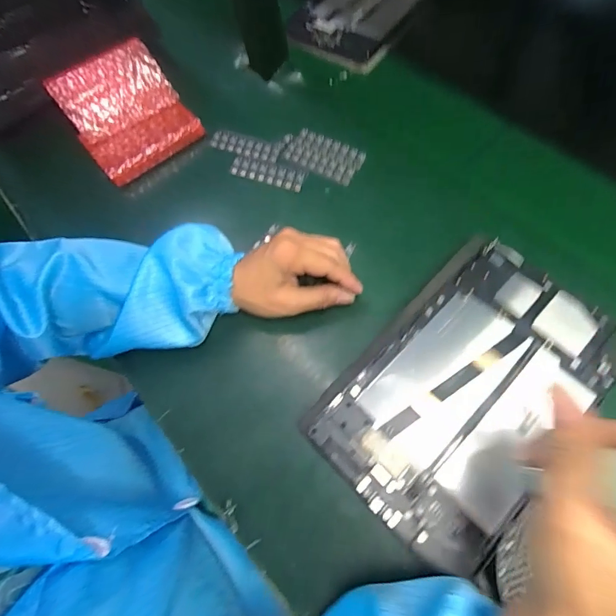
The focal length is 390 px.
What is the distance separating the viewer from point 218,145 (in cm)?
49.1

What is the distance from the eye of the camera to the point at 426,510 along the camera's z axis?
27.1 cm

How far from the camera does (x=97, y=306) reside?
36.9cm

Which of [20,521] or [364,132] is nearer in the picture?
[20,521]

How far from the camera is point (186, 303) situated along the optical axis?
1.104 feet

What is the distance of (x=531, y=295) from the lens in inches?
12.49

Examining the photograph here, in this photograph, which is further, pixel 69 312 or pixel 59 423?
pixel 69 312

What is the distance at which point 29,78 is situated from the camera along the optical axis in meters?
0.505

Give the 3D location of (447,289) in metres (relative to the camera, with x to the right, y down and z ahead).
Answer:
(0.127, -0.017, 0.336)

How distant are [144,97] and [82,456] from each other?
40.9 cm

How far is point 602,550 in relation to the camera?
0.469 ft

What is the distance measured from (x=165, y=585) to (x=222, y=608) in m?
0.073

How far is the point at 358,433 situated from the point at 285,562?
109 mm

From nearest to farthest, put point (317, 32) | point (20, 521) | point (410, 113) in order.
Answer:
point (20, 521), point (410, 113), point (317, 32)

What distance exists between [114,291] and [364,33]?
474 mm

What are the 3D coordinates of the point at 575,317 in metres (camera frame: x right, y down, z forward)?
(0.226, 0.007, 0.306)

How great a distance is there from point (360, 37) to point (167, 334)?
47.3 cm

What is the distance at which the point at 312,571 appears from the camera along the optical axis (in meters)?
0.293

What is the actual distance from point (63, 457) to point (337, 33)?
0.586 m

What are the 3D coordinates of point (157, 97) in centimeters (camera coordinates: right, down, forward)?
(-18.3, -26.1, 49.1)

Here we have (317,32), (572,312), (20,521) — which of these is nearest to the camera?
(20,521)

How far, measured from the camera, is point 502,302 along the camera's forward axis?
1.045ft

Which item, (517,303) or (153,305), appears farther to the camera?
(153,305)
